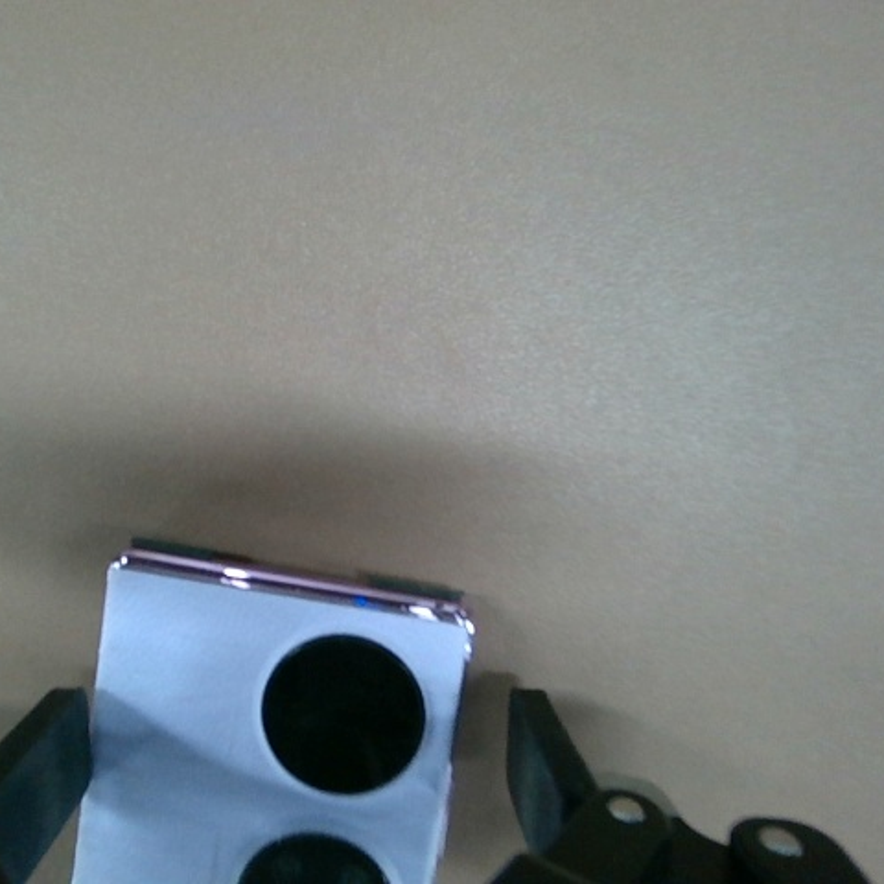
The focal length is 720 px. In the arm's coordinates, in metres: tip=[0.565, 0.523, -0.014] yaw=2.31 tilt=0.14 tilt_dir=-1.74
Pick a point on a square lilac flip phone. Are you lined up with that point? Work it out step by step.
Square lilac flip phone: pixel (183, 700)
Spot straight below the gripper: (305, 704)
Offset right in the picture ≈ -0.020 m
Offset up in the picture ≈ 0.009 m
Picture right, in the arm's axes = (cos(yaw), sin(yaw)) = (cos(2.31), sin(2.31)) = (-0.674, 0.739)
Picture up, in the arm's axes = (-sin(yaw), cos(yaw)) = (-0.739, -0.674)
Move = offset right × picture right + offset up × picture up = -0.020 × (-0.674, 0.739) + 0.009 × (-0.739, -0.674) = (0.007, -0.021) m
Goal = tip + move = (0.565, 0.523) + (0.007, -0.021) = (0.572, 0.502) m
Distance to move = √(0.007² + (-0.021)²) = 0.022 m
Lined up (within 0.02 m)? 0.022 ≥ 0.02, so no
